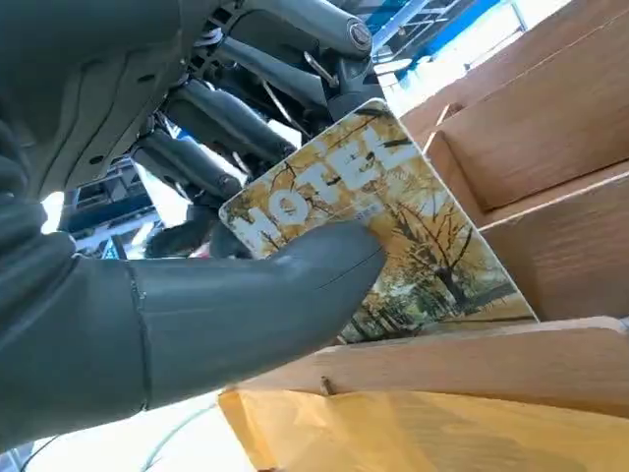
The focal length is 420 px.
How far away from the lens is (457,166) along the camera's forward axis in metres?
0.208

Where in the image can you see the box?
(566, 247)

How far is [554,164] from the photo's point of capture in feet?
0.586

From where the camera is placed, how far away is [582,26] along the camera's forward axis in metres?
0.161

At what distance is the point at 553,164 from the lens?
0.587ft

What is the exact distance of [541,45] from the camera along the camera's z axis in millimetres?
175

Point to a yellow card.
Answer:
[408,231]
